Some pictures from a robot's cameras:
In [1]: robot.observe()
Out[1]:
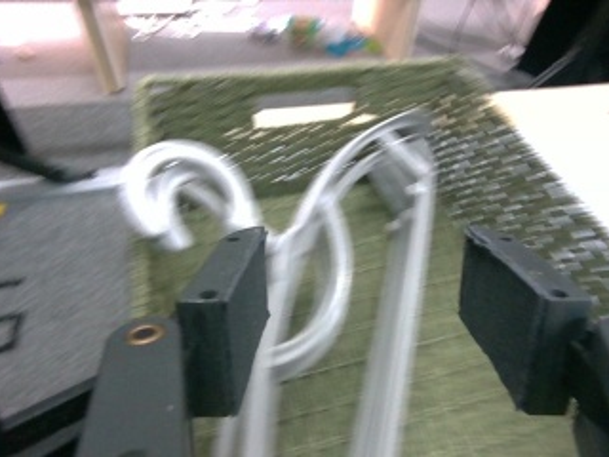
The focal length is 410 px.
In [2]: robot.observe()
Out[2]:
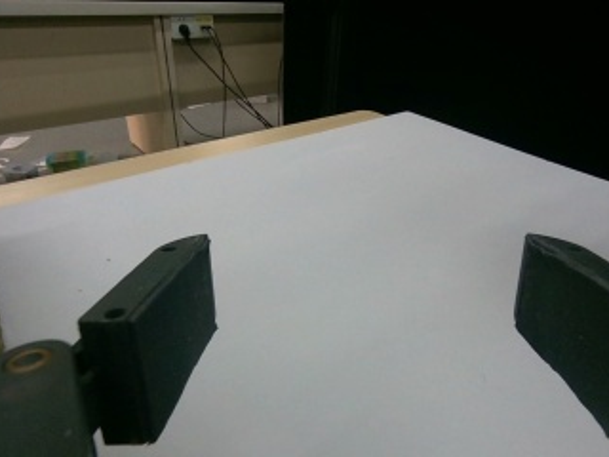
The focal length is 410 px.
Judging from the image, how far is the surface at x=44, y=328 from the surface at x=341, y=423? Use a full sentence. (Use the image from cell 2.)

The straight-line distance between the surface at x=44, y=328 and the surface at x=341, y=423 is 0.20m.

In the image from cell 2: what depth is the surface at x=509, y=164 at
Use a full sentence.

The picture puts the surface at x=509, y=164 at a depth of 0.51m.

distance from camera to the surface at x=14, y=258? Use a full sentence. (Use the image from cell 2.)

Along the camera's viewing axis, the surface at x=14, y=258 is 0.33m out.

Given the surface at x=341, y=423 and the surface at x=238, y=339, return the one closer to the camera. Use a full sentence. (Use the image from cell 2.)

Of the surface at x=341, y=423 and the surface at x=238, y=339, the shallower in depth is the surface at x=341, y=423.

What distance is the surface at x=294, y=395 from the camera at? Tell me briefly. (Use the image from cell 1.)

Measured from the camera, the surface at x=294, y=395 is 0.27m away.

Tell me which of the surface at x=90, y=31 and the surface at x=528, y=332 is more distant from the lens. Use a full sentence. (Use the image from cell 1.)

Of the pair the surface at x=90, y=31 and the surface at x=528, y=332, the one farther out is the surface at x=90, y=31.

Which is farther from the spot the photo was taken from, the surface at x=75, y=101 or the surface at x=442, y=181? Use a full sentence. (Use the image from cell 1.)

Ranking the surface at x=75, y=101 and the surface at x=442, y=181 by depth, the farther comes out as the surface at x=75, y=101.

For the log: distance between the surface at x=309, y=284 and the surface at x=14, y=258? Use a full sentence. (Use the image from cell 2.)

The 3D distance between the surface at x=309, y=284 and the surface at x=14, y=258 comes to 0.23m.

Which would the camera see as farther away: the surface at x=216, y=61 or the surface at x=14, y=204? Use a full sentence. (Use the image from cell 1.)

When the surface at x=216, y=61 and the surface at x=14, y=204 are compared by camera distance, the farther is the surface at x=216, y=61.

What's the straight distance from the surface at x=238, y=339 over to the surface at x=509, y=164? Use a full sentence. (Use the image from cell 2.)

The distance of the surface at x=238, y=339 from the surface at x=509, y=164 is about 0.42m.

